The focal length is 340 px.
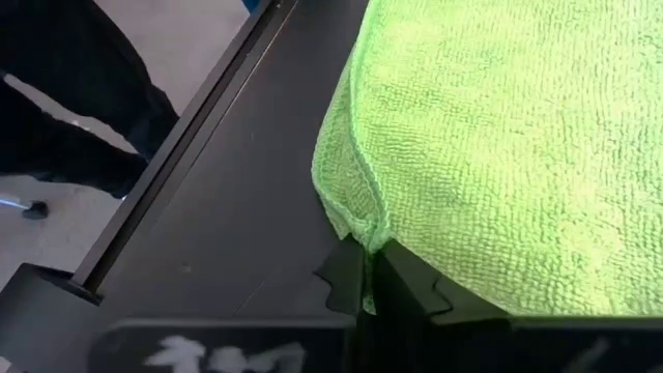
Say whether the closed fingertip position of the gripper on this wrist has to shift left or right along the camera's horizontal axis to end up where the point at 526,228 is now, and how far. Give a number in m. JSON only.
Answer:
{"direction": "right", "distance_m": 0.047}

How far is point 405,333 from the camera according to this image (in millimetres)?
68

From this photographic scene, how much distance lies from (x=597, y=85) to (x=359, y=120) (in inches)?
3.31

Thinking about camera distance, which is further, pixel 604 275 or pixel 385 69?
pixel 385 69

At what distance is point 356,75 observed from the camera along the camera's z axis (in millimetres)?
131

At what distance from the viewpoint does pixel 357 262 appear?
80 millimetres

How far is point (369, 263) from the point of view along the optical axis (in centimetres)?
9.0

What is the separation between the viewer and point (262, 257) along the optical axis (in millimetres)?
113

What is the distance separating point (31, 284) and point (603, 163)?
19.7 cm

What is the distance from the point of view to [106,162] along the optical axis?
826mm

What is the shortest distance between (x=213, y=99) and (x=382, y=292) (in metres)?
0.10

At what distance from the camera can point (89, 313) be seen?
0.366 feet

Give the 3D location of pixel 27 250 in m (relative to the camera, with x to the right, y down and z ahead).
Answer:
(-0.947, 0.192, 1.032)

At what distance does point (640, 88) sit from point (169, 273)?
173 mm

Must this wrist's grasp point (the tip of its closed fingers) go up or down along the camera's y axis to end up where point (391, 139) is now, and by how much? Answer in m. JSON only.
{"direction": "up", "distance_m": 0.036}

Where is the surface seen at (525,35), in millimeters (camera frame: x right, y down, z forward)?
(75, -59, 129)

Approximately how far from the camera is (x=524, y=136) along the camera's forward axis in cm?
11.2

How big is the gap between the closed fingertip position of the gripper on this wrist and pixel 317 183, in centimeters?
2.7

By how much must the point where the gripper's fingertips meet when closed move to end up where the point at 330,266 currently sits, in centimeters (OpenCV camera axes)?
(-1.1, -0.1, -3.2)

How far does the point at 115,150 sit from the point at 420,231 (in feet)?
3.17

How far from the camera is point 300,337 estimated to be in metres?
0.03

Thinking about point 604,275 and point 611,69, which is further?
point 611,69

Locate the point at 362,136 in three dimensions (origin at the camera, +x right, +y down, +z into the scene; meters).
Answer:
(0.010, -0.019, 0.120)

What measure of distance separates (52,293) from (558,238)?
6.49 inches
